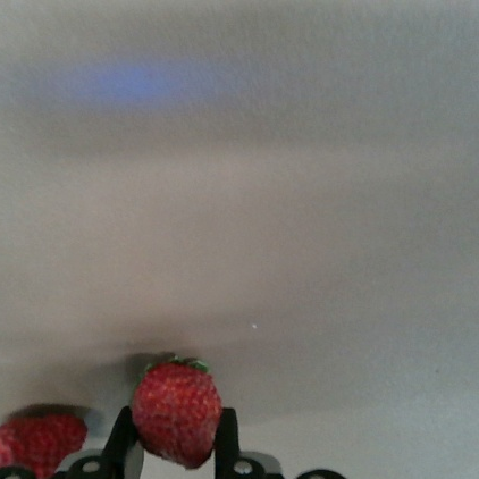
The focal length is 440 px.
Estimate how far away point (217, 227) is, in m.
0.13
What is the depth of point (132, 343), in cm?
14.9
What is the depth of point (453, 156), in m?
0.13
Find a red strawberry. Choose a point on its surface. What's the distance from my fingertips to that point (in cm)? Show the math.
Where the fingertips would meet: at (180, 434), depth ~ 16.4 cm
Red strawberry: at (177, 403), depth ~ 13.8 cm
Forward = object depth - fingertip depth = 13.8 - 16.4 = -2.6 cm
Right of the fingertips ~ 0.1 cm
Down from the fingertips ~ -1.9 cm
Straight-line distance = sqrt(forward**2 + right**2 + down**2) = sqrt((-2.6)**2 + 0.1**2 + (-1.9)**2) = 3.2 cm
